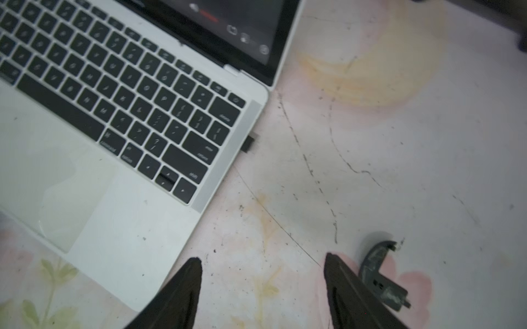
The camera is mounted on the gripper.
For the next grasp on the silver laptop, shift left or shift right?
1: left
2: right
1: left
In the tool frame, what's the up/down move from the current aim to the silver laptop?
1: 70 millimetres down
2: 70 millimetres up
2: 70 millimetres up
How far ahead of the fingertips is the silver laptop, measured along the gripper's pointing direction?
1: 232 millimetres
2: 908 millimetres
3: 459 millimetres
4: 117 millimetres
4: 117 millimetres
